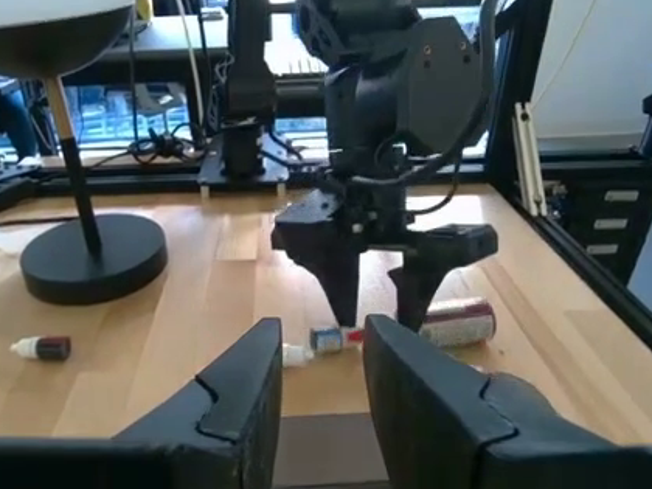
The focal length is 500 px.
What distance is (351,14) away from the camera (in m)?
0.35

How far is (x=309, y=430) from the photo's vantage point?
360 millimetres

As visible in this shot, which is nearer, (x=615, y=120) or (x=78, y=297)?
(x=78, y=297)

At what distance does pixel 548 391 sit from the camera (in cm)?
40.8

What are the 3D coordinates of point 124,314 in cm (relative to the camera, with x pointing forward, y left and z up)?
(46.9, 19.6, -6.8)

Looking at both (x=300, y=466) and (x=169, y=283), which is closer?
(x=300, y=466)

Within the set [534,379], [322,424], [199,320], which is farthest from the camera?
[199,320]

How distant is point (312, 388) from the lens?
39.8cm

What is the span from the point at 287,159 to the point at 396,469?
710 millimetres

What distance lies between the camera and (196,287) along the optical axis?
514mm

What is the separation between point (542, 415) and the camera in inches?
2.61

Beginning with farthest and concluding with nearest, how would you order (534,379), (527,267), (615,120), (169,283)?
1. (615,120)
2. (527,267)
3. (169,283)
4. (534,379)

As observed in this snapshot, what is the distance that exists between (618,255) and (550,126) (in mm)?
3038

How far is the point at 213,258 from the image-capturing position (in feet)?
1.86

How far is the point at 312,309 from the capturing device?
1.605ft

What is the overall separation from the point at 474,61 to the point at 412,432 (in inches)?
11.22

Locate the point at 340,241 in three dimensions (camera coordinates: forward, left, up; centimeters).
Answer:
(35.7, -0.9, 0.2)

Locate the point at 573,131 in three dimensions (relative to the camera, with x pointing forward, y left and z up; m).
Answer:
(3.599, -1.649, 0.762)

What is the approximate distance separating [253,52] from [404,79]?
35.6 cm

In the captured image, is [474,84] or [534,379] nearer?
[474,84]

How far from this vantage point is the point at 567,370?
1.412 feet

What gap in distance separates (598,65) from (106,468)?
12.908 ft

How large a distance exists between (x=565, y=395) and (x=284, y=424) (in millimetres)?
217
